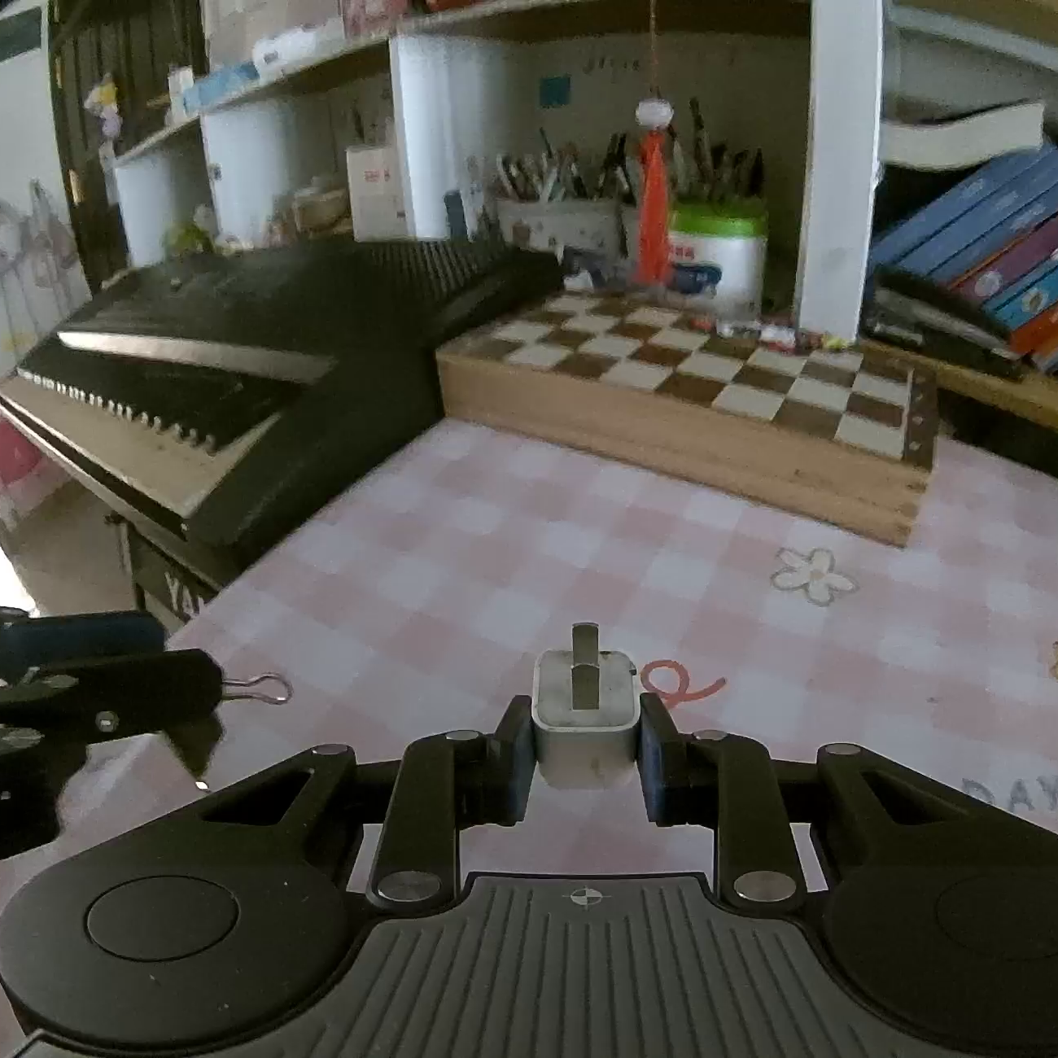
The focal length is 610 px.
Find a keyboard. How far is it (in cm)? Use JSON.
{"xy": [277, 359], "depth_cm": 39.9}
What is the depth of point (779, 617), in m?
0.243
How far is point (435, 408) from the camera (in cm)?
37.1
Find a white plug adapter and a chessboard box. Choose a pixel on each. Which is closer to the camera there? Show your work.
White plug adapter: at (584, 729), depth ≈ 11.6 cm
Chessboard box: at (692, 408), depth ≈ 28.8 cm
Depths: 11.6 < 28.8
Closer to the camera: white plug adapter
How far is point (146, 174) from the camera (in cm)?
73.5
